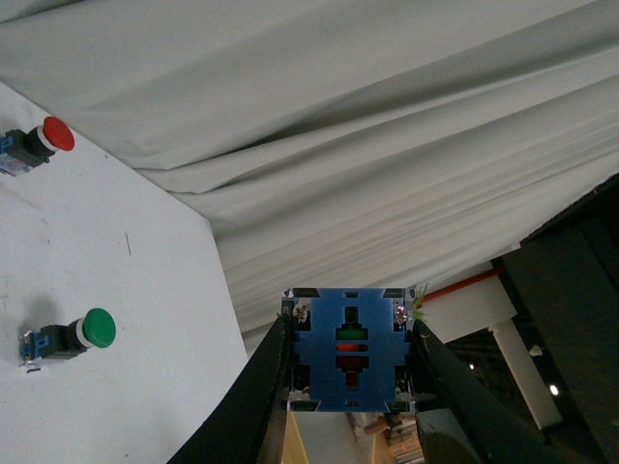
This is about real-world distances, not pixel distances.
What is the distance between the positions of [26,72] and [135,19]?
0.152m

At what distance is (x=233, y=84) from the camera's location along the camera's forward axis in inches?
21.46

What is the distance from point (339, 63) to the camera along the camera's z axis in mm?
561

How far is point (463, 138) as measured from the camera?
857mm

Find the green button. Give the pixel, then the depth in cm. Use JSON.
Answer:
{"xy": [72, 333], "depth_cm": 34.8}

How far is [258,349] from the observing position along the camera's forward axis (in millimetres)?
83

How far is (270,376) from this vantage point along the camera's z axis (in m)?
0.075

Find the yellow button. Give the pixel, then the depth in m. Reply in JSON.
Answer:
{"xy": [350, 362], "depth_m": 0.091}

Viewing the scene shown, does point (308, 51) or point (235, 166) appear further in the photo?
point (235, 166)

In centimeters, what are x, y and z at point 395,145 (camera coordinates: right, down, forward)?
(16.9, -18.3, 76.7)

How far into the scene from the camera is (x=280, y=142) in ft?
2.294

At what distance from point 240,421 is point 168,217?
2.362 ft

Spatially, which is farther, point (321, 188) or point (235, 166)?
point (321, 188)

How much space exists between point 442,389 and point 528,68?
30.67 inches

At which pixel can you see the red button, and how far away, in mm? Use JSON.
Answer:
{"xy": [40, 144], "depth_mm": 396}

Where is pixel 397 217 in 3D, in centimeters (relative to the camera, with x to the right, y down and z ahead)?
(24.5, -5.5, 109.0)

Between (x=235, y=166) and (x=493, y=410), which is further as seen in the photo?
(x=235, y=166)

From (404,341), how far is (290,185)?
747 mm

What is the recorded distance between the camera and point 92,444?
0.382 metres

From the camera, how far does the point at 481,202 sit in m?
1.168
